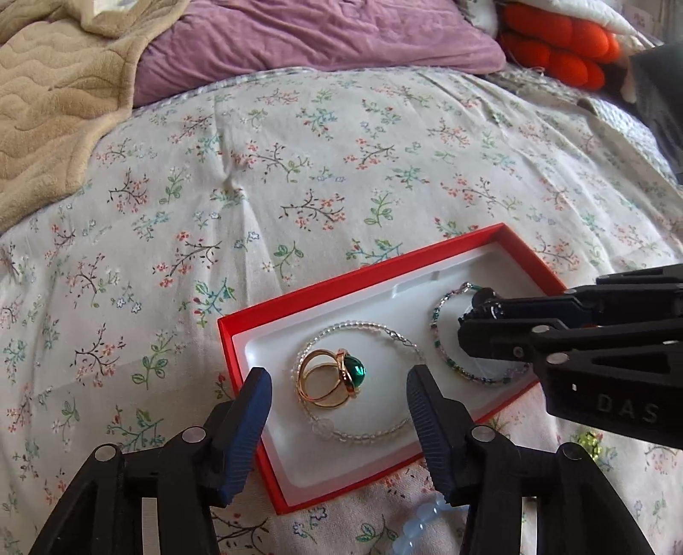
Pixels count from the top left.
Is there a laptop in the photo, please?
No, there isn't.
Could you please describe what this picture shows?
Black gripper jaws are positioned over a shallow box of jewelry resting on a bed with floral fabric.
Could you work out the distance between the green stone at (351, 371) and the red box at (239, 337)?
5.8 cm
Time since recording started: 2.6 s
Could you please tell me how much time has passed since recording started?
2.6 seconds
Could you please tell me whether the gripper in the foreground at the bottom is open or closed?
It is open.
